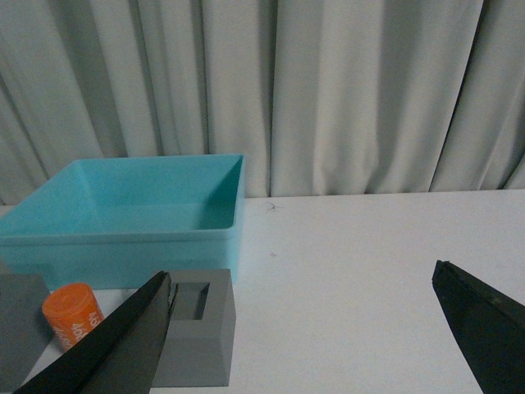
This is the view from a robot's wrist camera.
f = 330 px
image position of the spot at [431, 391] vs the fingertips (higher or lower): Lower.
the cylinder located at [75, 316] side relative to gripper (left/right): Left.
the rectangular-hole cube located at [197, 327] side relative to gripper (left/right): Left.
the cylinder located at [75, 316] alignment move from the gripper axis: Left by 19.1 centimeters and down by 18.5 centimeters.
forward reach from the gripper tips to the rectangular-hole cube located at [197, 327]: 12.3 centimeters.
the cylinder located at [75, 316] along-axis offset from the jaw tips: 13.9 centimeters.
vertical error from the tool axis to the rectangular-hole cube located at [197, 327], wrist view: Down by 17.9 centimeters.
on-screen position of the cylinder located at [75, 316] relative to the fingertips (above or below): Below.
